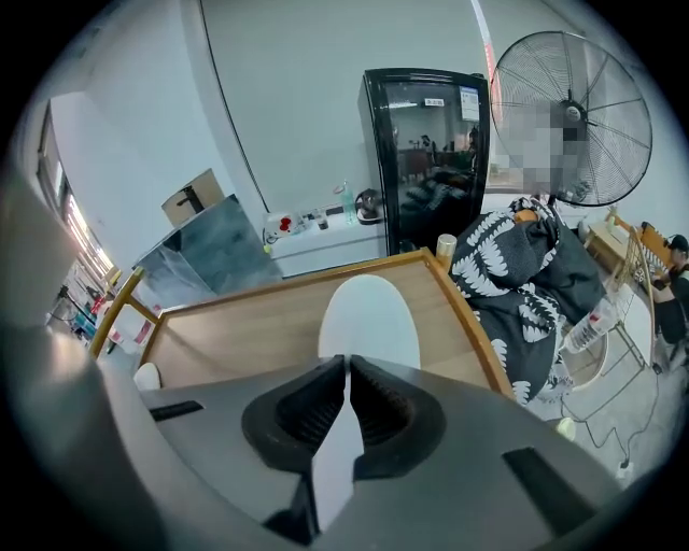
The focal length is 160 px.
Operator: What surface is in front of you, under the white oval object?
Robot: It is a light brown tabletop with a raised wooden edge.
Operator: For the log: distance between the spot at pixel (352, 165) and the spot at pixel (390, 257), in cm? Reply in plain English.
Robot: The spot at pixel (390, 257) lies at a distance from the spot at pixel (352, 165) of about 96.3 centimetres.
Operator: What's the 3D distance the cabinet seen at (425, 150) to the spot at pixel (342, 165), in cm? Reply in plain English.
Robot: Taking depth into account, the cabinet seen at (425, 150) and the spot at pixel (342, 165) are 67.1 centimetres apart.
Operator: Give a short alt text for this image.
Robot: Gripper above a wood-framed table, indoors
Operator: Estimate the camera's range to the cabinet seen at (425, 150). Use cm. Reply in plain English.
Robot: The distance between the lens and the cabinet seen at (425, 150) is 39.2 centimetres.
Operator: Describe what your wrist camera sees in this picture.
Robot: My gripper is over a wood-framed table with a white oval object on it, in a room with a black glass-door cabinet, a big fan and a pile of dark fabric with a white pattern.
